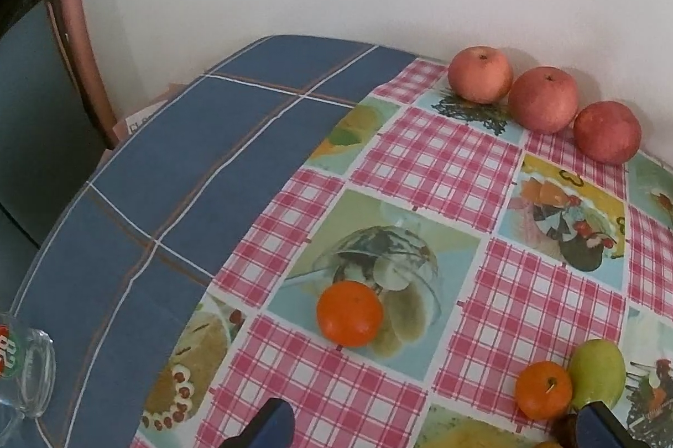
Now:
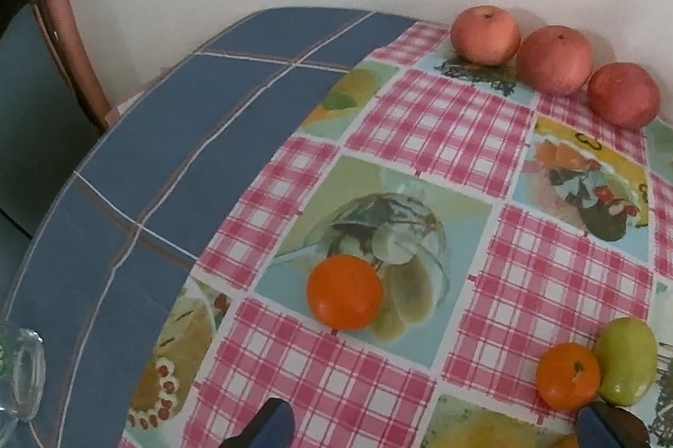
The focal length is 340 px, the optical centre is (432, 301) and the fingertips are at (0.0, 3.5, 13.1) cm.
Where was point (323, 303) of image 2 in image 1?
[331, 323]
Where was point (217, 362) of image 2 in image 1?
[231, 371]
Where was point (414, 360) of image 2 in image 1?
[408, 374]
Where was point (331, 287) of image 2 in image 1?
[337, 309]
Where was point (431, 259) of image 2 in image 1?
[425, 286]
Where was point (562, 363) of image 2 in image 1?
[538, 378]
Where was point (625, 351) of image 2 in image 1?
[595, 369]
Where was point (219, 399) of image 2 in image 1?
[232, 404]
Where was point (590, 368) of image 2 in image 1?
[563, 384]
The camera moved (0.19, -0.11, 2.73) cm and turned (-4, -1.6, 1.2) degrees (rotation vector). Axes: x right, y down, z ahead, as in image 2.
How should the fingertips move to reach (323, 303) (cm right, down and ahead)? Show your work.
Match in image 1: (331, 323)
Lens distortion: small
With the camera's turn undone = (331, 323) rotated by (4, 1.6, -1.2) degrees = (342, 301)
Shift in x = 342 - 323 = 19 px
Pixels from centre = 342 - 432 = -90 px
Depth = (focal length * move right - pixels from centre * move ahead) / shift = (340 * 0.19 - (-90) * 2.73) / 19 = (64.6 - (-245.7)) / 19 = 310.3 / 19 = 16.3 cm
Right of the camera: about -5.5 cm
Down from the camera: about 0.1 cm
Offset = (right, down, depth) - fingertips = (-5.5, 0.1, 16.3) - (0.0, 3.5, 13.1) = (-5.5, -3.4, 3.2) cm
Between the fingers? no
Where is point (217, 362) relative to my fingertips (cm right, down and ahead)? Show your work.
Match in image 1: (231, 371)
Lens distortion: too large to triangulate
Depth: about 16.2 cm
Right of the camera: about -12.2 cm
Down from the camera: about 3.5 cm
Offset = (right, down, depth) - fingertips = (-12.2, 3.5, 16.2) - (0.0, 3.5, 13.1) = (-12.2, 0.0, 3.1) cm
Between the fingers? no
